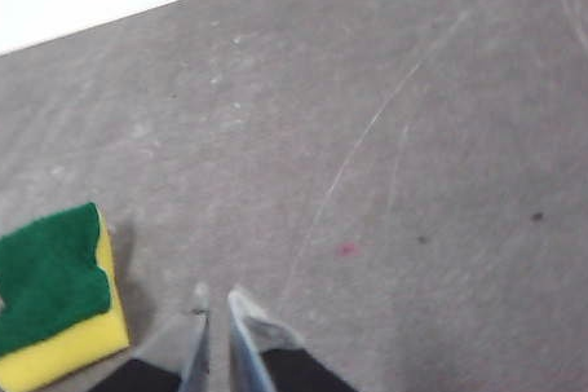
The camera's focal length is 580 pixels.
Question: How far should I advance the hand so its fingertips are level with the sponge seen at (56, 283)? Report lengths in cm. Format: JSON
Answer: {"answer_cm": 15.0}

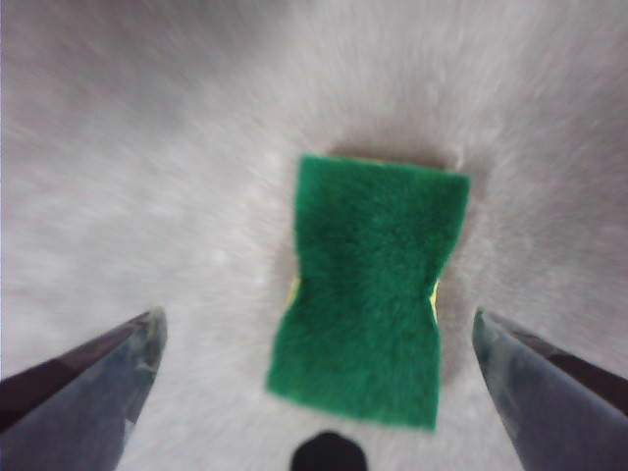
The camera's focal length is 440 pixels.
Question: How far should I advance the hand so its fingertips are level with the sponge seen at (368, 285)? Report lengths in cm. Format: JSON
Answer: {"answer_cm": 3.7}

